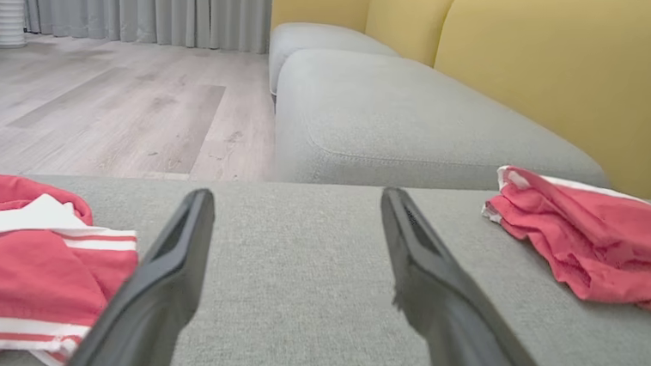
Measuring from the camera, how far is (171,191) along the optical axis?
40.6 centimetres

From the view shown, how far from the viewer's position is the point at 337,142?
702 mm

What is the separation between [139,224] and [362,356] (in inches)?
8.12

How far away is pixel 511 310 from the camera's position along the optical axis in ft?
0.948

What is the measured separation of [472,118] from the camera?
84.5 cm

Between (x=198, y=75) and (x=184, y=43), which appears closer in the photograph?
(x=198, y=75)

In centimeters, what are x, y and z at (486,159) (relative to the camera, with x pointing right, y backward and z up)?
(26.8, -72.0, 4.0)

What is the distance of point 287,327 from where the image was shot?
0.250m

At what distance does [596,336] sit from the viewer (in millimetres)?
277

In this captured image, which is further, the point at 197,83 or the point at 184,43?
the point at 184,43

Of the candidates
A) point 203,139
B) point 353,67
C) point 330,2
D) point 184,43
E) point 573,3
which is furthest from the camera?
point 184,43

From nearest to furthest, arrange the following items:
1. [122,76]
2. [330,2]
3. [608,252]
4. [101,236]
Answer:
[101,236]
[608,252]
[122,76]
[330,2]

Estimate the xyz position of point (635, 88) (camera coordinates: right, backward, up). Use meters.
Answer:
(0.558, -0.776, 0.172)

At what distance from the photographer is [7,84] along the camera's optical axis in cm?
187.8

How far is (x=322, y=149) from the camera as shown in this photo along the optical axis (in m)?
0.693

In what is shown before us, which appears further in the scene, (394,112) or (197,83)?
(197,83)

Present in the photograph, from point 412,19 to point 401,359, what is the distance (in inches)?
73.35

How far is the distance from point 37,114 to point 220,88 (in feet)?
3.033

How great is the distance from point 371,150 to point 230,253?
1.369 ft

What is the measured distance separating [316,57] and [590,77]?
79.6 centimetres

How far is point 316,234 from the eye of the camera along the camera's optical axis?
34.7 centimetres

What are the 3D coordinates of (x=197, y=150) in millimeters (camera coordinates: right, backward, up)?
(-449, -1438, 113)

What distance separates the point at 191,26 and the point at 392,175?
325.7 cm
